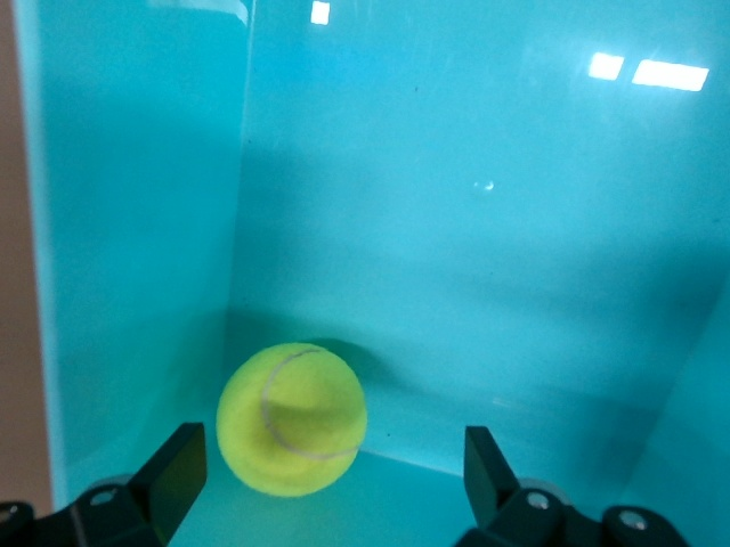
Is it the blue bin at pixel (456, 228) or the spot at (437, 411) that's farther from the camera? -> The spot at (437, 411).
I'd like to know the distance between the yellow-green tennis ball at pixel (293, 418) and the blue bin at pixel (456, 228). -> Around 4.1in.
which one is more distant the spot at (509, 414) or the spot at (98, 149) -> The spot at (509, 414).
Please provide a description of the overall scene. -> A yellow-green tennis ball rests inside a glossy blue container. Two black gripper jaws extend into view from the bottom of the image, and bright reflections appear on the container's surface. A strip of brown surface is visible along the left edge.
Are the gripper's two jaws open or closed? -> Open, spread apart
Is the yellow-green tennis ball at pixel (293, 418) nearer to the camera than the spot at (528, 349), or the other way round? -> The yellow-green tennis ball at pixel (293, 418).
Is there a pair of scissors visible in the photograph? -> No
